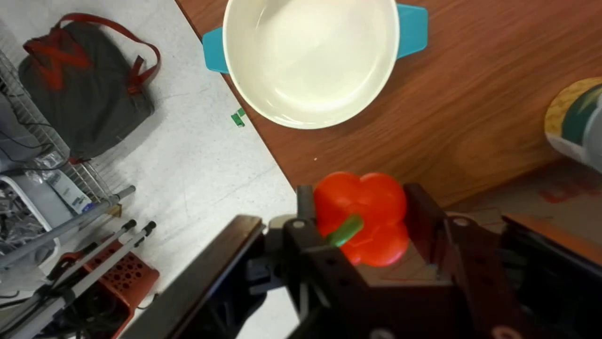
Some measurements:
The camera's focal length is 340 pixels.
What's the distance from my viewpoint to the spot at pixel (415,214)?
15.3 centimeters

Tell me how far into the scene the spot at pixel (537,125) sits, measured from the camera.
27.9 centimeters

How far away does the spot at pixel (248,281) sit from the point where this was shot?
11.5 centimeters

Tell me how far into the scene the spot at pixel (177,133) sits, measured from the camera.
111.5 centimeters

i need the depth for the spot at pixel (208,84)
105.3 centimeters

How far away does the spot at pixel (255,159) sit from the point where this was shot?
110.3 centimeters

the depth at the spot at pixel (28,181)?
103.9 centimeters

